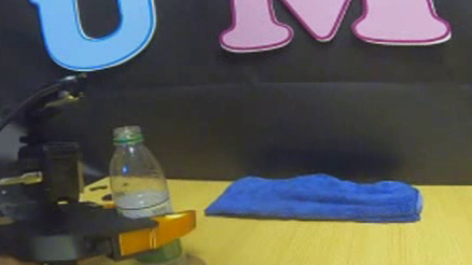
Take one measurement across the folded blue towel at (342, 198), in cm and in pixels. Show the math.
True span: about 36.5 cm
Endpoints: (221, 194), (422, 201)
Span in the image = sqrt((422 - 221)^2 + (201 - 194)^2) = 201 px
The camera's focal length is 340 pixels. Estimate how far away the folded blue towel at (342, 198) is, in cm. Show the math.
Distance = focal length * true span / span in the image = 340 * 36.5 / 201 = 61.7 cm
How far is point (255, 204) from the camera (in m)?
0.61
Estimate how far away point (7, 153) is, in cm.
79.1
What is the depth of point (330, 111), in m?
0.59
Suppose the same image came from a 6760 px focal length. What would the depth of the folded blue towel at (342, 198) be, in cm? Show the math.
Distance = focal length * true span / span in the image = 6760 * 36.5 / 201 = 1227.6 cm
